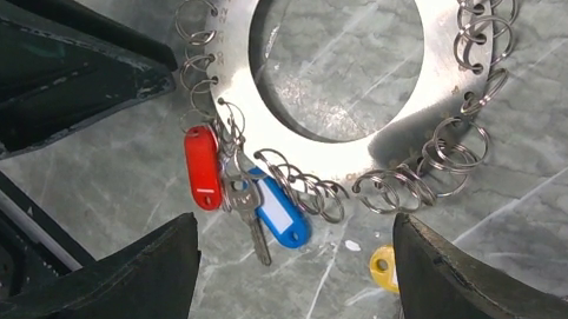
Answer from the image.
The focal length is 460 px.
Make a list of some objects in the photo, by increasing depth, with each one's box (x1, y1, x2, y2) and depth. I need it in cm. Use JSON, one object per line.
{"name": "yellow key tag", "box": [370, 245, 399, 293], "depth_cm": 22.3}
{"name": "blue key tag", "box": [250, 168, 310, 248], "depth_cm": 24.1}
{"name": "red key tag", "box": [184, 126, 223, 211], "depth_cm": 25.5}
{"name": "silver key", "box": [224, 179, 272, 266], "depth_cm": 25.7}

